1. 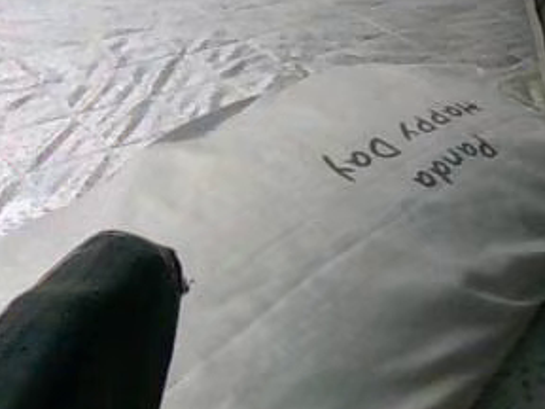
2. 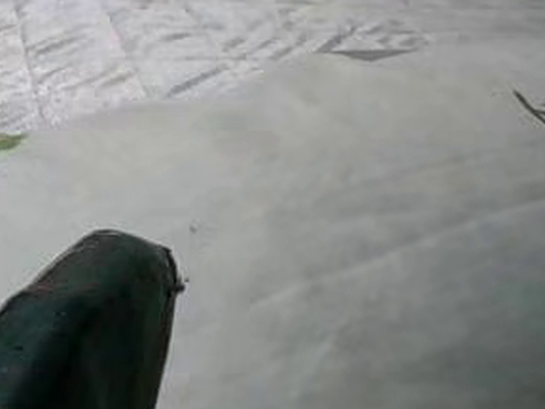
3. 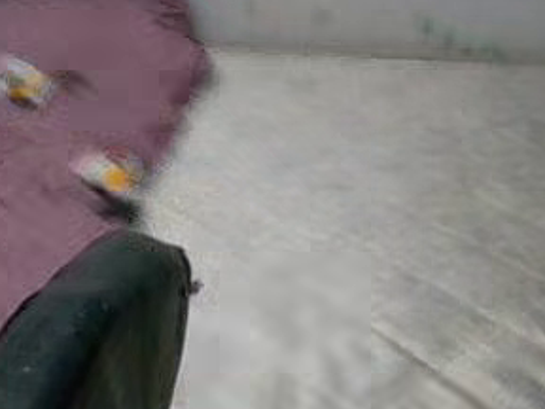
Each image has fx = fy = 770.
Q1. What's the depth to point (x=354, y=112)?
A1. 111.2 centimetres

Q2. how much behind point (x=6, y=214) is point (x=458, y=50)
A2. 45.6 centimetres

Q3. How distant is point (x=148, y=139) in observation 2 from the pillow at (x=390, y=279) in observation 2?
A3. 12.8 centimetres

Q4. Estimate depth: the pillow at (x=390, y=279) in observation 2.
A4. 26.5 centimetres

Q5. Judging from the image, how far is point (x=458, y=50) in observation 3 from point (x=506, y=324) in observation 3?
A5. 71.9 centimetres

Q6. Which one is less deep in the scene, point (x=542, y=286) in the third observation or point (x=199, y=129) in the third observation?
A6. point (x=542, y=286) in the third observation

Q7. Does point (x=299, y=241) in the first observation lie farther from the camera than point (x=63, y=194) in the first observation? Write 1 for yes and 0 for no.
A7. 0

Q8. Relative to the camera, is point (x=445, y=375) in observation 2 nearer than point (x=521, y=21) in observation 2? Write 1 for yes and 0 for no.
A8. 1

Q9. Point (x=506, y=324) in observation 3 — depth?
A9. 70.1 centimetres

